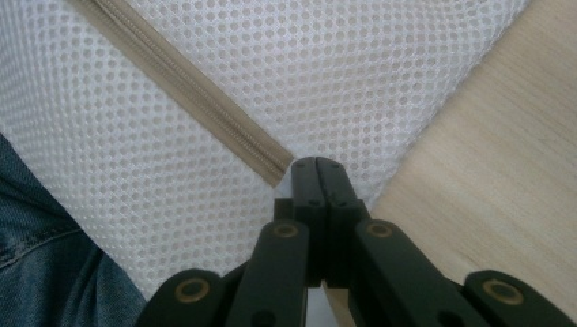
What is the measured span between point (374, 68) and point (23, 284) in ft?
0.773

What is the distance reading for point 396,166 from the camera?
0.360 feet

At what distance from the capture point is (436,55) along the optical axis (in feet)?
0.335

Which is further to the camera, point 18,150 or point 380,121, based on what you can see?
point 18,150

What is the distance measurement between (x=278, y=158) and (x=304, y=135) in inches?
0.50

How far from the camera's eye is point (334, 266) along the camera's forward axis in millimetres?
70

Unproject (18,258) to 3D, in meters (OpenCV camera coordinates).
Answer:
(-0.170, 0.060, 0.186)

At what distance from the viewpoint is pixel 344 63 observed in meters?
0.106

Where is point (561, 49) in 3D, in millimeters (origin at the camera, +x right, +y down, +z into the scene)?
(98, -40, 105)

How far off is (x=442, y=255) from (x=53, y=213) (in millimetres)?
249

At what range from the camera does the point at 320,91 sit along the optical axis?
10.7 cm

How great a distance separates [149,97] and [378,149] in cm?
8.1

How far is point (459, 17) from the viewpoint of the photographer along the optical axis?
10.6 cm

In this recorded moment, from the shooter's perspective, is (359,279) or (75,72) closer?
(359,279)

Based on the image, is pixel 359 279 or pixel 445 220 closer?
pixel 359 279

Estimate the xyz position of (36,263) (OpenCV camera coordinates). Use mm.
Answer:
(-161, 64, 188)

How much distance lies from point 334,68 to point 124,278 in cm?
18.5

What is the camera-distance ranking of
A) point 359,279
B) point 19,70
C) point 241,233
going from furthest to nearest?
point 19,70 → point 241,233 → point 359,279

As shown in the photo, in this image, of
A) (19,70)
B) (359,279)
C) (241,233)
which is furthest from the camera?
(19,70)

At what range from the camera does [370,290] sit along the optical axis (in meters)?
0.057

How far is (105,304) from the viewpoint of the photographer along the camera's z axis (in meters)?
0.181

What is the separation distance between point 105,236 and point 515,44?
16.6 centimetres

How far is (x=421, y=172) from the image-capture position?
110 mm
